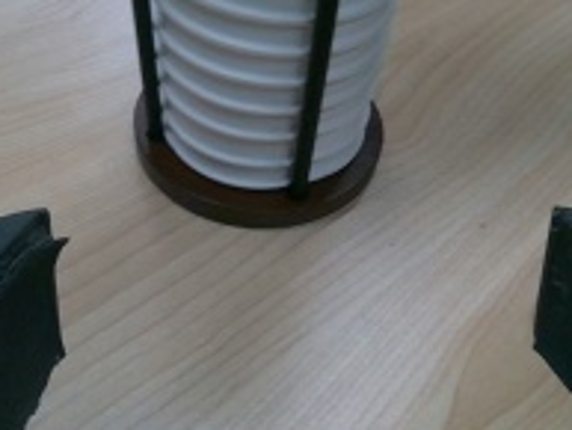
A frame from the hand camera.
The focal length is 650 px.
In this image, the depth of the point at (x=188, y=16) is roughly 20.6cm.
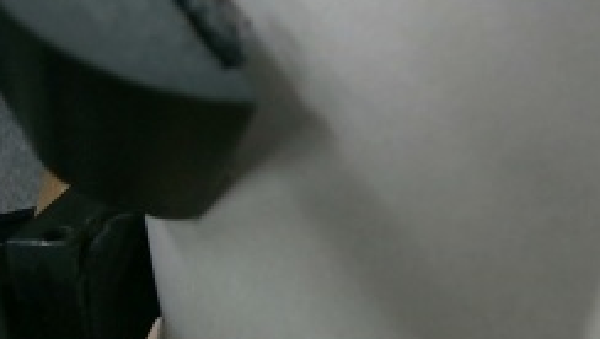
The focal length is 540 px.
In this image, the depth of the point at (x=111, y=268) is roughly 8.5cm.
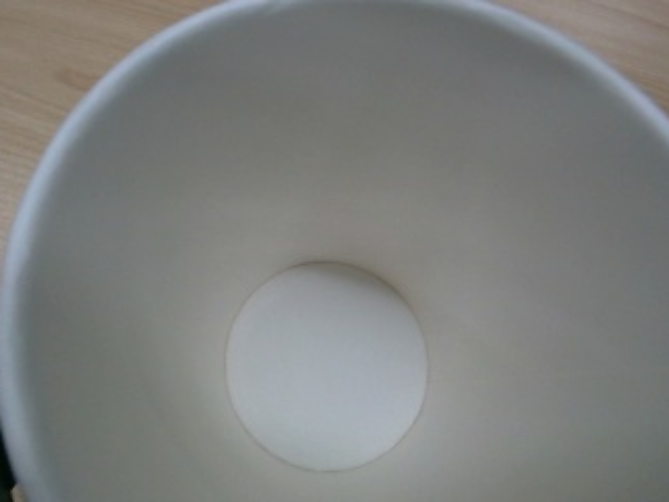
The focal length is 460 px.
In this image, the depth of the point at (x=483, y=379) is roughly 10.3cm.
